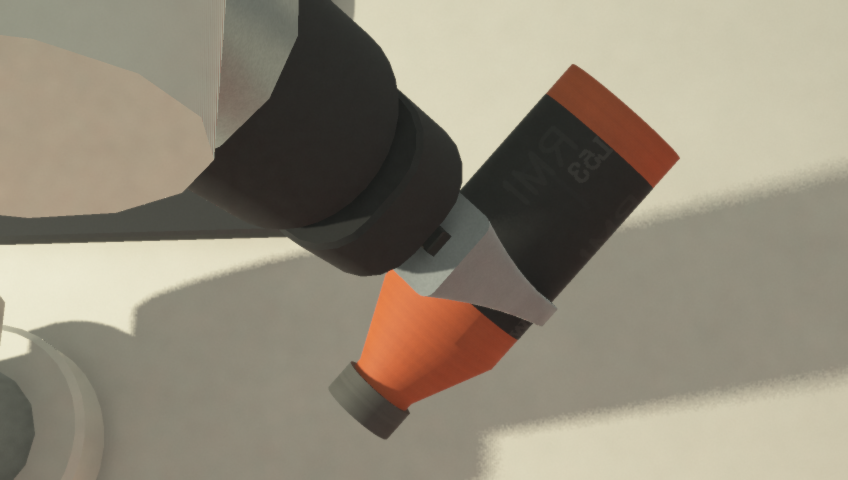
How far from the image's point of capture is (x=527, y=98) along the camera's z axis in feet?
3.242

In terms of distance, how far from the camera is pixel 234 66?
415 millimetres

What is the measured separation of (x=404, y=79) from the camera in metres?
1.010

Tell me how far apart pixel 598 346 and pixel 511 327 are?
29.4cm

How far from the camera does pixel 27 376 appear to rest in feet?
3.142

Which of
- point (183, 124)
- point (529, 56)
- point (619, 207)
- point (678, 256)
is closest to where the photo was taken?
point (183, 124)

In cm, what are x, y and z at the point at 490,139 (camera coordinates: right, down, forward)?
(3.8, -5.7, 98.4)

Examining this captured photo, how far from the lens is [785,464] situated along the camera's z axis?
88.6cm

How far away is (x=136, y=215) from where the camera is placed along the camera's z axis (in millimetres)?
1004

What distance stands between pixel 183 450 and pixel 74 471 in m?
0.061

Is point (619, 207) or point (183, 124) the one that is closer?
point (183, 124)

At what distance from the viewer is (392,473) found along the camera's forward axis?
3.050 ft

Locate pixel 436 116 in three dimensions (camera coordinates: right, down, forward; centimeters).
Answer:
(0.7, -7.1, 99.7)

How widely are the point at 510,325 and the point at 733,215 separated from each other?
0.329m

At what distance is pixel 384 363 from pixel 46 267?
426 millimetres

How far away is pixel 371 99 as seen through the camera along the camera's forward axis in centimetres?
48.4

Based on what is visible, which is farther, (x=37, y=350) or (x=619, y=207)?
(x=37, y=350)

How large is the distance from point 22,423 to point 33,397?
0.024 metres

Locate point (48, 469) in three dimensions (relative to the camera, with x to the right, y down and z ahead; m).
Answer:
(-0.202, 0.123, 0.936)

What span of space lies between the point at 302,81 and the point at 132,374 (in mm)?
562

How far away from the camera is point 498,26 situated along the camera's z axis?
100.8cm

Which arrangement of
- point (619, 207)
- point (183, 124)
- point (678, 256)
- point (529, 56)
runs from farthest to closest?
1. point (529, 56)
2. point (678, 256)
3. point (619, 207)
4. point (183, 124)

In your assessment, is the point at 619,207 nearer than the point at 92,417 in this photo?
Yes
